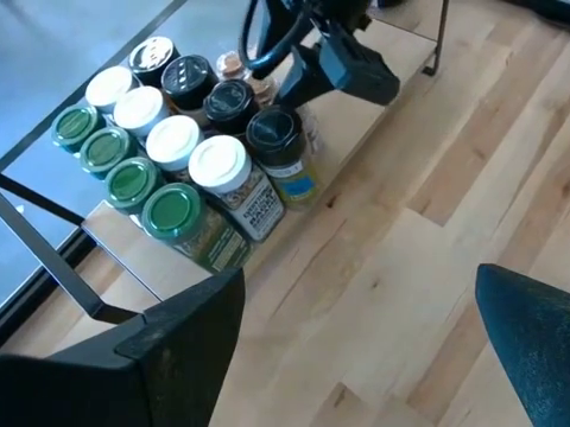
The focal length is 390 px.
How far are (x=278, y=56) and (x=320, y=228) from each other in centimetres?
17.9

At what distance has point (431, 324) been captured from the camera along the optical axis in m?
0.342

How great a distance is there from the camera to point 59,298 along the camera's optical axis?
453 mm

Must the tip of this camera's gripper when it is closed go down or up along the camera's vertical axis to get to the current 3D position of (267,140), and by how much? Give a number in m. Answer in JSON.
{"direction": "up", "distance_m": 0.074}

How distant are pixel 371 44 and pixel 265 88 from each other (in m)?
0.160

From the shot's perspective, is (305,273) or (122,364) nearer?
(122,364)

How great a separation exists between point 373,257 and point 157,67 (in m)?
0.267

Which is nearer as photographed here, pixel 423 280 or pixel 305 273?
pixel 423 280

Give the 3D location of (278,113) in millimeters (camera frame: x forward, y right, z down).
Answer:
(297, -4, -77)

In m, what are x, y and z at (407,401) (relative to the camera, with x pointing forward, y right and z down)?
(0.322, 0.107, 0.163)

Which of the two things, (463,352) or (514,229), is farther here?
(514,229)

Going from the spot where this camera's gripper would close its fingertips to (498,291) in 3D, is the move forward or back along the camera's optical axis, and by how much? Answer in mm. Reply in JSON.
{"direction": "back", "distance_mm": 19}

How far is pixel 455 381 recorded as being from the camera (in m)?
0.318

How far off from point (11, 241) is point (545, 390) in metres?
1.863

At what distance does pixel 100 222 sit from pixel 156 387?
405 mm

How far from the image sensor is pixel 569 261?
33.4cm

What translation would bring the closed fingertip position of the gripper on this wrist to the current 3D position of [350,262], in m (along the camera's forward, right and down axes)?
(0.279, 0.047, 0.030)

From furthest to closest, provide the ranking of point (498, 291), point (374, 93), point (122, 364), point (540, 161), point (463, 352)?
point (540, 161), point (463, 352), point (374, 93), point (498, 291), point (122, 364)

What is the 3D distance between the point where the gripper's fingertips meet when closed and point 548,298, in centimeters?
4.8

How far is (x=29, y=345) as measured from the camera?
43.8 cm

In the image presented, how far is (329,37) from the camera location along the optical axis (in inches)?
9.74

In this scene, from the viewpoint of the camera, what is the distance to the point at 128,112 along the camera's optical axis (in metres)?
0.332

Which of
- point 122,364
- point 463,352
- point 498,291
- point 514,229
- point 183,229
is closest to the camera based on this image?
point 122,364

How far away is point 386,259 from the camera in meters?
0.379

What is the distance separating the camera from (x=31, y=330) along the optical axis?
44.5cm

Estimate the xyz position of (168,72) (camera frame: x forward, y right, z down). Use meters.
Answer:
(0.340, -0.099, -0.121)

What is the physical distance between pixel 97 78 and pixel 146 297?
22.2 centimetres
